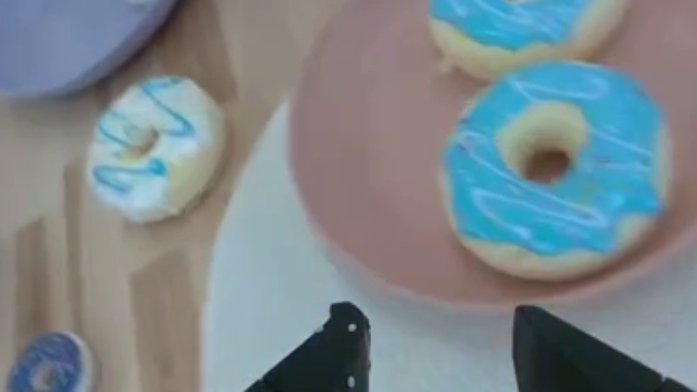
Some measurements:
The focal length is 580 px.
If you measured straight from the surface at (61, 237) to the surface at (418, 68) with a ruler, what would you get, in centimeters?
23.7 cm or so.
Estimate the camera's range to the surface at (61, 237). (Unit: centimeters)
Around 35.8 cm.
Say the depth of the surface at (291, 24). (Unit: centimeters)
It's 34.1 cm away.
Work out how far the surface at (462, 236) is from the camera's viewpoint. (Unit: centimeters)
The depth is 20.7 cm.
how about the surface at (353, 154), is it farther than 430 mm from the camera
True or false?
false
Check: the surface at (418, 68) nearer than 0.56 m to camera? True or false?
true
